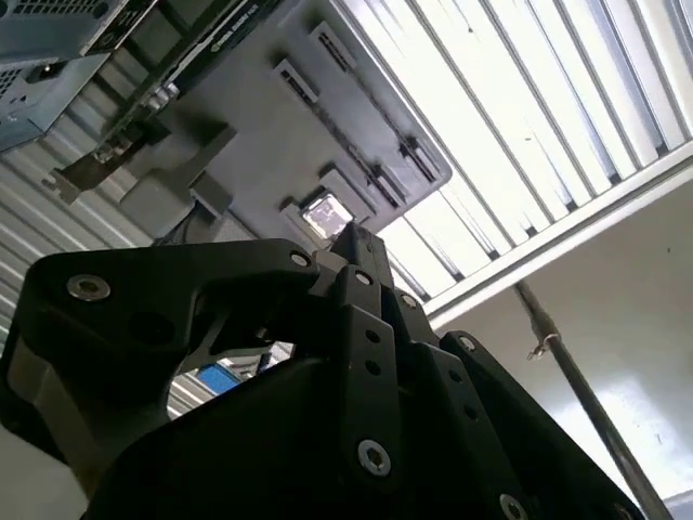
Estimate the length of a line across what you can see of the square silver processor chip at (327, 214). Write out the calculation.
True size ≈ 3.3 cm
Edges: (313, 228), (340, 203)
Size in the image = √((340 − 313)² + (228 − 203)²) = 37 px
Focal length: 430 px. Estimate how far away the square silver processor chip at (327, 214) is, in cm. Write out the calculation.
Depth = focal length × true size ÷ size in the image = 430 × 3.3 ÷ 37 = 38.4 cm
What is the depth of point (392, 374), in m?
0.08
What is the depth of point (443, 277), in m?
0.42
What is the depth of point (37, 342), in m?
0.07
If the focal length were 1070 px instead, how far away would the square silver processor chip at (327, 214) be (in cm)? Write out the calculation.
Depth = focal length × true size ÷ size in the image = 1070 × 3.3 ÷ 37 = 95.4 cm
